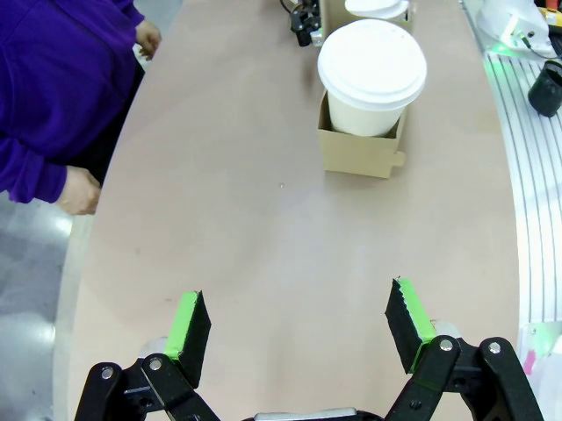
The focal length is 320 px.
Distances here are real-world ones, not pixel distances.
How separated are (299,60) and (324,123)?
0.205m

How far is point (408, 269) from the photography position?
338mm

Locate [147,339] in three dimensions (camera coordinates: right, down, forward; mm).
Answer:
(-178, 166, 376)

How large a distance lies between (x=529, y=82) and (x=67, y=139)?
1050 millimetres

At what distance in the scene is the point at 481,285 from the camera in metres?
0.312

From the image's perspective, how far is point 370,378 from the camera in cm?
30.9

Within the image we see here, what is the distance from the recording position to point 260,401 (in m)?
0.325

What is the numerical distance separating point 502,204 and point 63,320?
206.0cm

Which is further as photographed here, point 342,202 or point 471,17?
point 471,17

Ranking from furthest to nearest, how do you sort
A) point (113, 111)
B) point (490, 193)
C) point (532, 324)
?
point (113, 111)
point (532, 324)
point (490, 193)

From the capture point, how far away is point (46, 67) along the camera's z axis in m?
0.385

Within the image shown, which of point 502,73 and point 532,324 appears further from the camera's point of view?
point 502,73

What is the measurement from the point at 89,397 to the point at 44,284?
2.159m

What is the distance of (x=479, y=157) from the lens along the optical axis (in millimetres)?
360

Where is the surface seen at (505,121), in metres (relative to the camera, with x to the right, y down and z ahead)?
(0.497, -0.208, 0.561)

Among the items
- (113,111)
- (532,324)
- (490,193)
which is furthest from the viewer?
(113,111)

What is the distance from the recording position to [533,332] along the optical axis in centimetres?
38.5

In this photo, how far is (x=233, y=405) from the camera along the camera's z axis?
0.329 meters

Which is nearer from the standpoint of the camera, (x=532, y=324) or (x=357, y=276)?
(x=357, y=276)

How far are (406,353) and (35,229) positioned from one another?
7.848ft

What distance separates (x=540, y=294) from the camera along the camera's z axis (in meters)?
0.408

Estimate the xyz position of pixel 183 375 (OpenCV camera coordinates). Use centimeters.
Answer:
(-3.3, 5.4, 9.5)

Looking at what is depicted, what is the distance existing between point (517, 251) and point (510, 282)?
0.041 m
